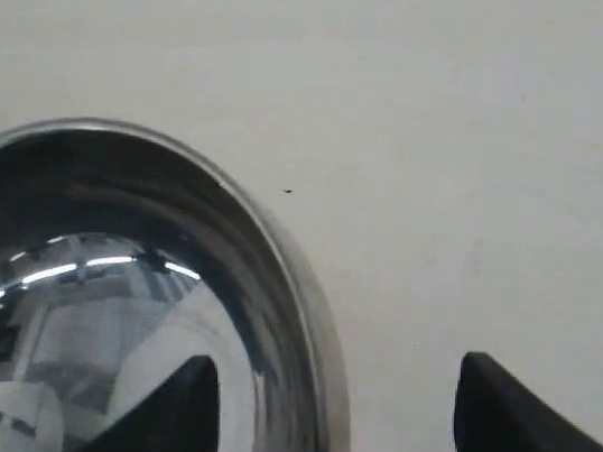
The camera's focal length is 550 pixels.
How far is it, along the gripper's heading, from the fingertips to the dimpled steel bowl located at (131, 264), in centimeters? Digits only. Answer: 7
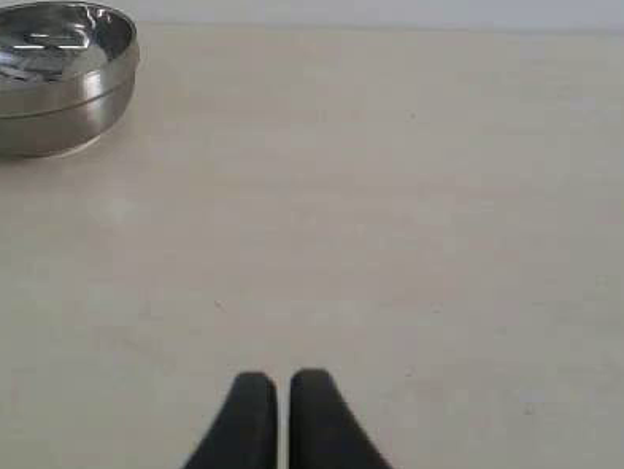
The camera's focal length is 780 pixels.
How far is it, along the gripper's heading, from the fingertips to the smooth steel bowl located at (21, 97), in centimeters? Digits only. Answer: 36
